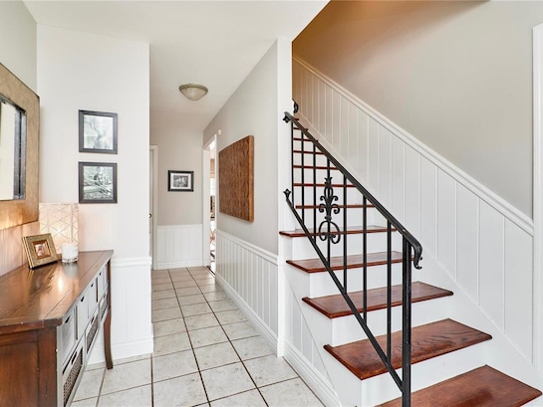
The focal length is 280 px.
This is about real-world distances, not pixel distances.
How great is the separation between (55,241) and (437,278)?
103 inches

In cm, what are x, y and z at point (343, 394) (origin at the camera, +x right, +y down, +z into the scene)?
(38, 103, 150)

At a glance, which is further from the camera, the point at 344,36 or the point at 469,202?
the point at 344,36

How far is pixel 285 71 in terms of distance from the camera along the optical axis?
2.18 metres

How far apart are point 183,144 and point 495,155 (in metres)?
4.31

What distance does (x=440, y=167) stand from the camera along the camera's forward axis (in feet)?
6.62

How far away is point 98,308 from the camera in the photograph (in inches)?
61.0

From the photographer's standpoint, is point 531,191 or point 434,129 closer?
point 531,191

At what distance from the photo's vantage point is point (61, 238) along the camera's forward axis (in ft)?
5.56

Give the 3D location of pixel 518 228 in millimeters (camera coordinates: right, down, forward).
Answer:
(1386, 141, 1637)

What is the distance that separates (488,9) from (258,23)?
1421 mm

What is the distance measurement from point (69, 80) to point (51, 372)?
1908mm

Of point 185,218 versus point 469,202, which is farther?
point 185,218

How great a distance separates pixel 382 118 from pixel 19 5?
104 inches

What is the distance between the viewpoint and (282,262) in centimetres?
214

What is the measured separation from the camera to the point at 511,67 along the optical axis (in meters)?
1.66

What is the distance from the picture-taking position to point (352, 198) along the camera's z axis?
280 centimetres

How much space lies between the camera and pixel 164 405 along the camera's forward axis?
1589mm

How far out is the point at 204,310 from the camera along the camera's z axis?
2.95 metres

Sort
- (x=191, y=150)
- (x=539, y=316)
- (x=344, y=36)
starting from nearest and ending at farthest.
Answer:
(x=539, y=316) < (x=344, y=36) < (x=191, y=150)

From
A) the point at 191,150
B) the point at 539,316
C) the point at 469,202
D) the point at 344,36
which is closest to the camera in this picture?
the point at 539,316

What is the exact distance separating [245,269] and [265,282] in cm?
50

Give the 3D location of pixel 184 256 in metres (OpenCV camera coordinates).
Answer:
(-1.57, 0.95, 4.87)
